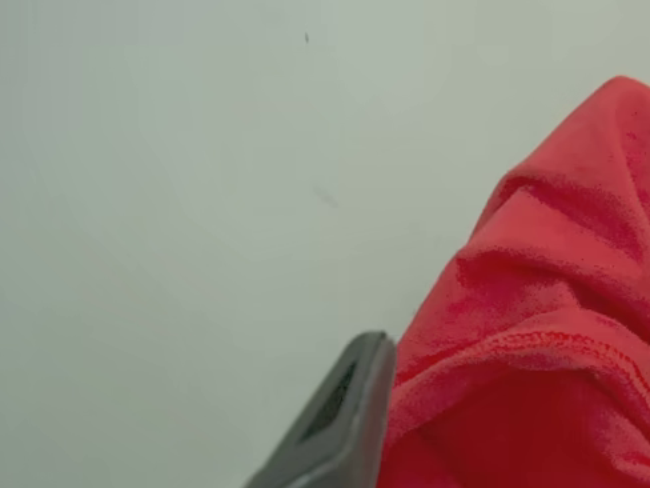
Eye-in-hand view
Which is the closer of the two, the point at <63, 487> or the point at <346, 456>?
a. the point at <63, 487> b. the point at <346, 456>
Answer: b. the point at <346, 456>
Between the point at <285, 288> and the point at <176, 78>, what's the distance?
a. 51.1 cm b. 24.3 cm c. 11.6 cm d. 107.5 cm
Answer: b. 24.3 cm
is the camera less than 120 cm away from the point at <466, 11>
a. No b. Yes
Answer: b. Yes
